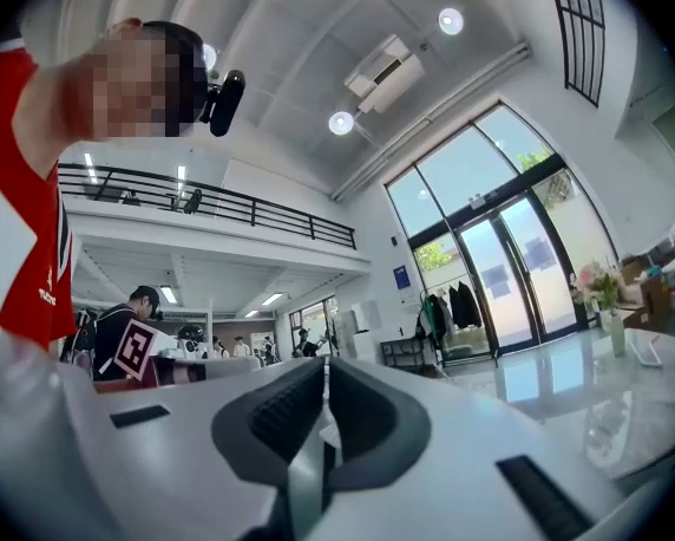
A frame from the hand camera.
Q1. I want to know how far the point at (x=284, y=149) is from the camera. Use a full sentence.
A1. The depth of the point at (x=284, y=149) is 4.08 meters.

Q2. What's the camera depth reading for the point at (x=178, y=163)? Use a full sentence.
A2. Seen from the camera, the point at (x=178, y=163) lies at a depth of 3.50 meters.

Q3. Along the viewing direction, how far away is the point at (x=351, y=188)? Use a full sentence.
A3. The point at (x=351, y=188) lies at roughly 4.46 meters from the camera.

